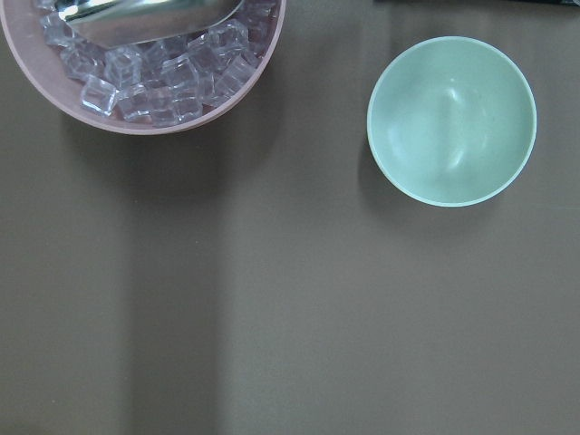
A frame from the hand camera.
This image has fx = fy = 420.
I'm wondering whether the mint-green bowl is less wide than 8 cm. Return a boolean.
False
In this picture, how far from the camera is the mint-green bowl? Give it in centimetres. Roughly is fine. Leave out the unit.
38
